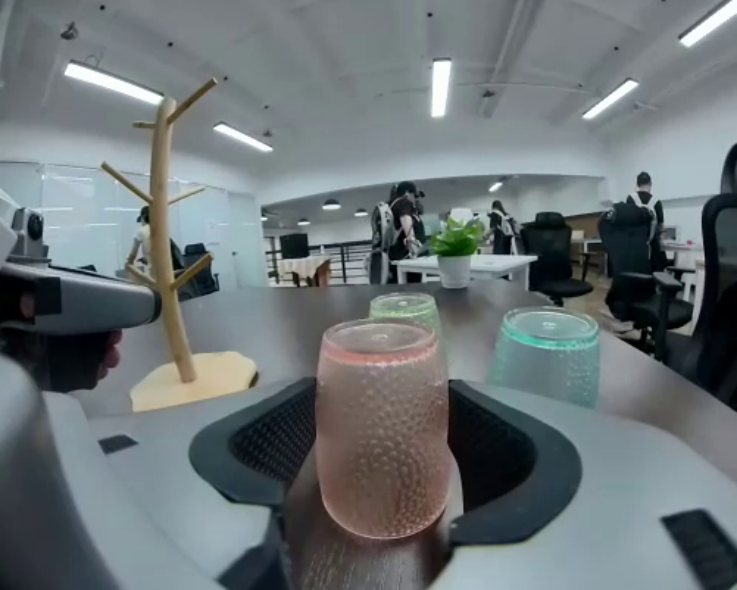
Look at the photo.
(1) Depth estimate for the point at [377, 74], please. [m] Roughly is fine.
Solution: 2.46 m
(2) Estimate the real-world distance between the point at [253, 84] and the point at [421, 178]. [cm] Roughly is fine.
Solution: 344 cm
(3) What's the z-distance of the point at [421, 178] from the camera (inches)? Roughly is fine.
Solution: 156 in
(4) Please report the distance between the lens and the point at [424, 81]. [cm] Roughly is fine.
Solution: 257 cm
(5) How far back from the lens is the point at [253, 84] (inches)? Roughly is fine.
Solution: 94 in
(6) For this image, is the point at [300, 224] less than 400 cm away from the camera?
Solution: no
